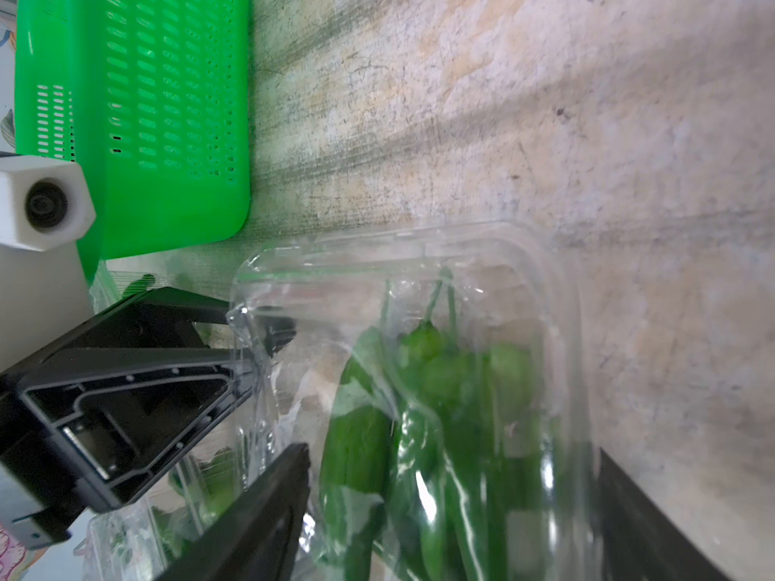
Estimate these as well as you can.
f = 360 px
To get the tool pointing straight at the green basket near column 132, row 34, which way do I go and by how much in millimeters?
Move 169 mm left and 107 mm up to align with the green basket near column 132, row 34.

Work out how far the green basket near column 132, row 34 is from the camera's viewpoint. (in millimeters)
Roughly 193 mm.

